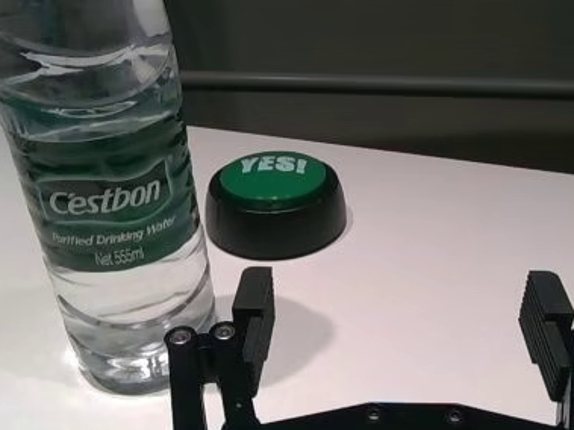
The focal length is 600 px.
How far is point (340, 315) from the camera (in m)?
0.313
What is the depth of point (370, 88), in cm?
75.7
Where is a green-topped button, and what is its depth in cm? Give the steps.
Location: (276, 205)
Edge pixels: (206, 205), (344, 205)
Size in pixels = 344 - 206 = 138 px
True size ≈ 8.3 cm
Depth = focal length * true size / size in pixels = 600 * 8.3 / 138 = 36.1 cm
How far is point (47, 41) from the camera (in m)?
0.173
